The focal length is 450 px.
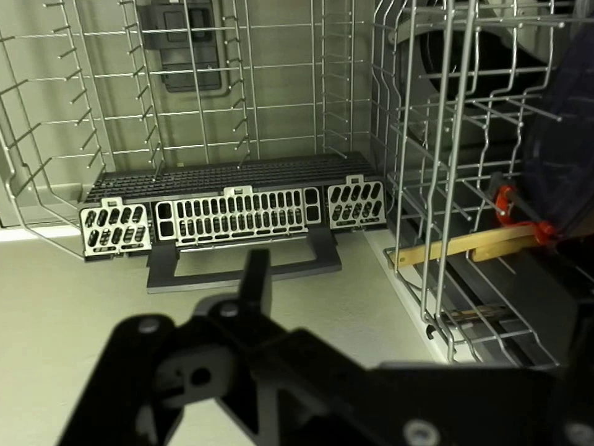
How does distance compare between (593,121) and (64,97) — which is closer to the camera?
(593,121)

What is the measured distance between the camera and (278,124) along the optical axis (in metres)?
0.829

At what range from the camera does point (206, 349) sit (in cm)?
11.1

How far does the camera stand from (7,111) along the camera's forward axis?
29.94 inches

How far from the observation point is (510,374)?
3.68 inches

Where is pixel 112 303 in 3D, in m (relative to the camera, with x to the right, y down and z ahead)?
(-0.295, 0.129, 0.738)

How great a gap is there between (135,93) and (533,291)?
758 mm

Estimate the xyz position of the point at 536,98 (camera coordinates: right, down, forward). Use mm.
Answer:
(250, -130, 466)

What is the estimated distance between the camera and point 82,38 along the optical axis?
72.5cm

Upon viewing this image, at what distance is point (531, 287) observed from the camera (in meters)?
0.147

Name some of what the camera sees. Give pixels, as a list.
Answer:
- top rack (452, 155)

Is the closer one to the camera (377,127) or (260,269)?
(260,269)

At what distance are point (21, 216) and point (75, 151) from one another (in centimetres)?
13.9

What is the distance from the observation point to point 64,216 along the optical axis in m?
0.853

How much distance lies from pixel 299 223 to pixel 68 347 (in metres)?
0.383

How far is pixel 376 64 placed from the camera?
78.3cm

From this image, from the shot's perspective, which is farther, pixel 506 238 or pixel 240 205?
pixel 240 205

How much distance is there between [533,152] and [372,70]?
0.396 m
